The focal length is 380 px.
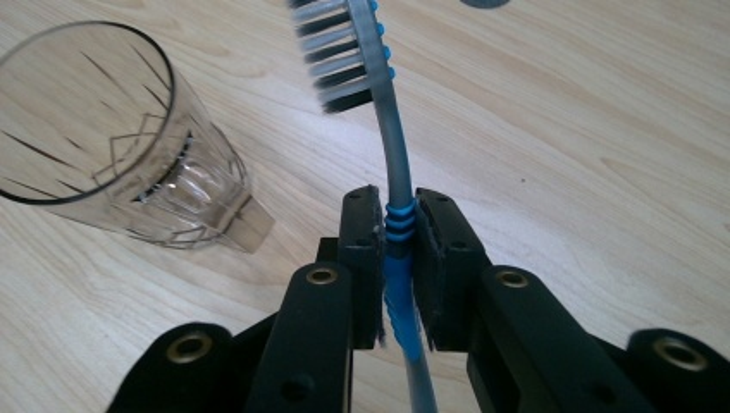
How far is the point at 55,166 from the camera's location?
0.171 metres

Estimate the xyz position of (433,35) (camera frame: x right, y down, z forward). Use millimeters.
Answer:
(49, -121, 265)

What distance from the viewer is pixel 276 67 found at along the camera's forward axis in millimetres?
260

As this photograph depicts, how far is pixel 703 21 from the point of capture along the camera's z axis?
10.27 inches

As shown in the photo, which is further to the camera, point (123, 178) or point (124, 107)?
point (124, 107)

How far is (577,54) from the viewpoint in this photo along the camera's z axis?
25.6 cm

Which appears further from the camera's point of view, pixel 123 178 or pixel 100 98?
pixel 100 98

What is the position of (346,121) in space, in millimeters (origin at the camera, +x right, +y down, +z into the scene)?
(-11, -55, 245)

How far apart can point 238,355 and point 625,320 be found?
0.219m

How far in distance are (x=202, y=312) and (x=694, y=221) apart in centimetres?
29.0

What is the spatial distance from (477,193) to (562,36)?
0.445ft

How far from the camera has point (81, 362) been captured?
204 mm

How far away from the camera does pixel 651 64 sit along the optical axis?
0.826ft

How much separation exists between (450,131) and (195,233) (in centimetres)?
16.2

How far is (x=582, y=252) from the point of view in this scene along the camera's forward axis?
21.4 centimetres

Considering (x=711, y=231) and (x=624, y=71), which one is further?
(x=624, y=71)

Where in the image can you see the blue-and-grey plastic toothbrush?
[389, 155]

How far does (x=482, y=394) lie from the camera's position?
6.9 centimetres
